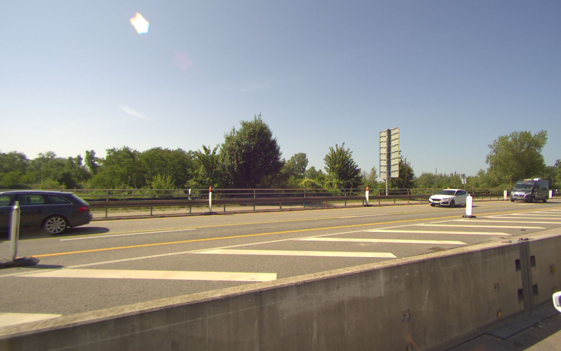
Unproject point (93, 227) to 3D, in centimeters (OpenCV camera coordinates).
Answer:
(-660, 178, 1040)

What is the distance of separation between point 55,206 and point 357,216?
1274 cm

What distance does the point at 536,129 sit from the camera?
52.5 m

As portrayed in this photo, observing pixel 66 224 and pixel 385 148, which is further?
pixel 385 148

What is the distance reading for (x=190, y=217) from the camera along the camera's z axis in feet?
46.0

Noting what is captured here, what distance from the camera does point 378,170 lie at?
3352cm

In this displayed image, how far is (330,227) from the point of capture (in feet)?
38.7

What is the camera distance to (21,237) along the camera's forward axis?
895 centimetres

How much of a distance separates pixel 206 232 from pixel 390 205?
16.6 metres

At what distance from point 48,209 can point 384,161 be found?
97.3ft

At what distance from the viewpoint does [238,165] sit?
22.7 meters

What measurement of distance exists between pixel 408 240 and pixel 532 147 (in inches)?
2339

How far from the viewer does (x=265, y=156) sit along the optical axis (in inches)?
925

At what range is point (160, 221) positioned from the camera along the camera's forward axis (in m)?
12.6

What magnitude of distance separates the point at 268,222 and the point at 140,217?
596cm

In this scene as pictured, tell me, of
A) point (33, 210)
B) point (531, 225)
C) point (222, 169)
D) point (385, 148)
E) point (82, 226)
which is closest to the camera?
point (33, 210)

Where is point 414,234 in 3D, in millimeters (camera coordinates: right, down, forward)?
(4910, 2065, 10623)

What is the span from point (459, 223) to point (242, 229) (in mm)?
10135

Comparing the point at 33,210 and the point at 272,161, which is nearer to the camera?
the point at 33,210

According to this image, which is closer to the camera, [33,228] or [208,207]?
[33,228]

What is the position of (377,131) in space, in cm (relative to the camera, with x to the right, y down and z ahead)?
(1127, -494, 3368)

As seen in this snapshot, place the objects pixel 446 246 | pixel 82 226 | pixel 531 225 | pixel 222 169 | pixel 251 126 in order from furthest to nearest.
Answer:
1. pixel 222 169
2. pixel 251 126
3. pixel 531 225
4. pixel 82 226
5. pixel 446 246

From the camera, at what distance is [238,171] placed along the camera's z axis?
22.5 meters
